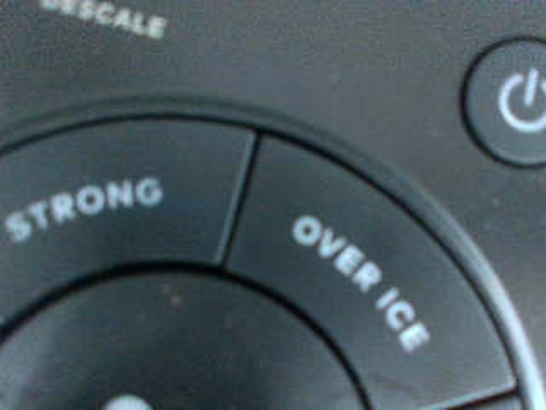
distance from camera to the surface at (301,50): 4.9 centimeters.
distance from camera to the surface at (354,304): 4.7 centimeters.
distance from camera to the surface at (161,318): 4.7 centimeters.
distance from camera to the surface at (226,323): 4.7 centimeters.
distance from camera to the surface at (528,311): 4.8 centimeters.
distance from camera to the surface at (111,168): 4.7 centimeters.
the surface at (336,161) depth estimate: 4.8 centimeters.
